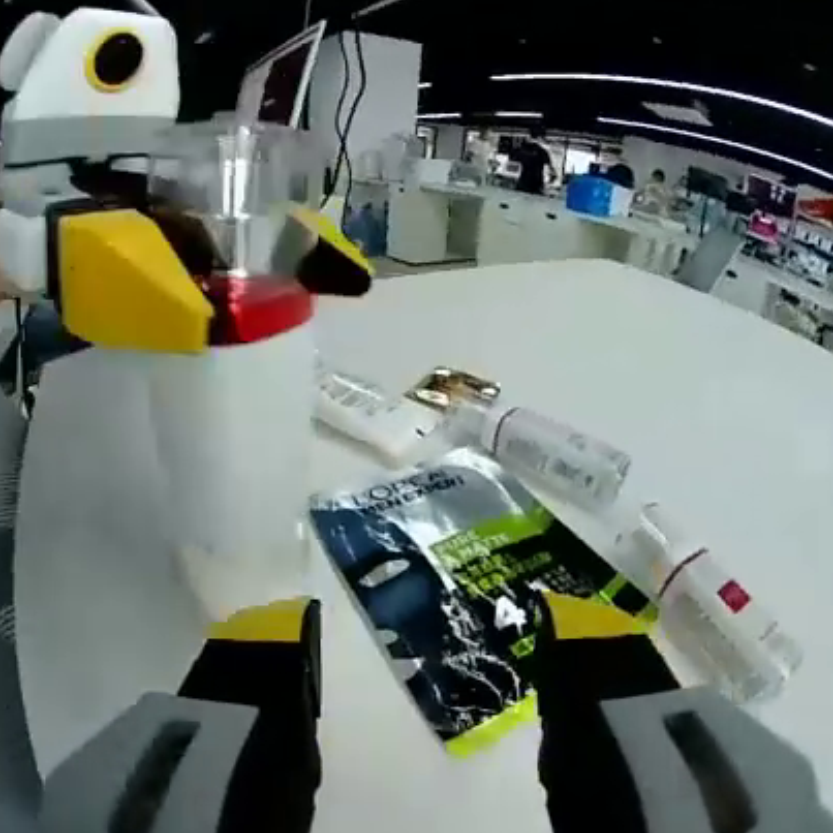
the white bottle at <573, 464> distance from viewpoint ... 0.240m
